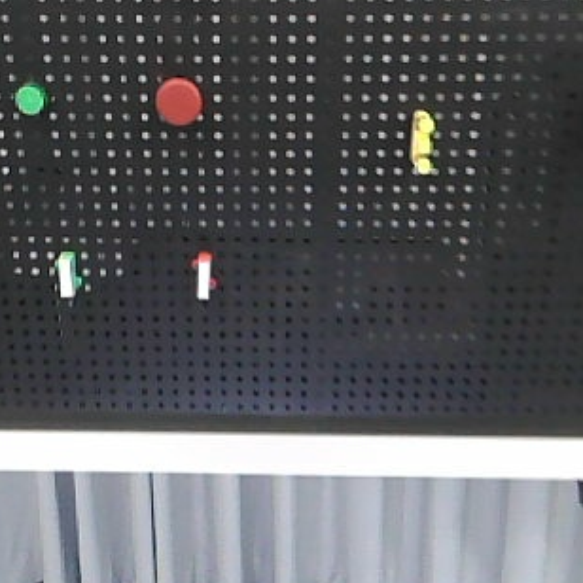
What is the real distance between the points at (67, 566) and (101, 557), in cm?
8.9
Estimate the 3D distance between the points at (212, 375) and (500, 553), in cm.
111.8
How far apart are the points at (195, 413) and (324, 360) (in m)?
0.145
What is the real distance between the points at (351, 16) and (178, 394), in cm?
38.8
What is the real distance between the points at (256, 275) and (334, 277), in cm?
7.4
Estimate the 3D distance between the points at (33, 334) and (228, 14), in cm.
35.4
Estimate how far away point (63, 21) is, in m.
0.799
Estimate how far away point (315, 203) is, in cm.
85.6
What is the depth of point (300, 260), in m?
0.889
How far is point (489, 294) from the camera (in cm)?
88.9
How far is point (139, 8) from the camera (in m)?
0.789
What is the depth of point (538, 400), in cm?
94.3
